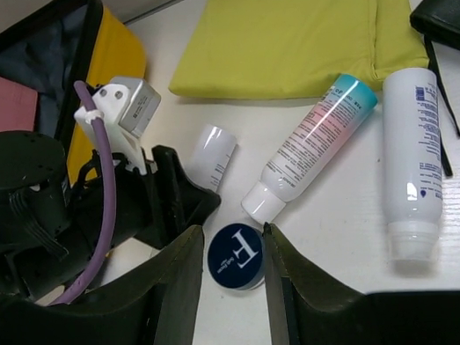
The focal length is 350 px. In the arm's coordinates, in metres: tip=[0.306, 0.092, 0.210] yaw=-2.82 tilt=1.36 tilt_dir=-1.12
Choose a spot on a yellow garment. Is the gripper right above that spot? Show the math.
Yellow garment: pixel (277, 36)
Spot straight below the gripper: (352, 290)
Gap right in the image ≈ -0.035 m
Gap up in the image ≈ 0.284 m
Image right, in the arm's axes = (cos(yaw), sin(yaw)) = (cos(-2.82), sin(-2.82)) = (-0.949, -0.316)
Image up, in the arm's axes = (-sin(yaw), cos(yaw)) = (0.316, -0.949)
Move = gap right × image right + gap up × image up = -0.035 × (-0.949, -0.316) + 0.284 × (0.316, -0.949) = (0.123, -0.258) m
Target = tip + move = (0.306, 0.092) + (0.123, -0.258) = (0.429, -0.166) m
Length of the move = √(0.123² + (-0.258)²) = 0.286 m
Lined up (within 0.02 m)? 0.286 ≥ 0.02, so no
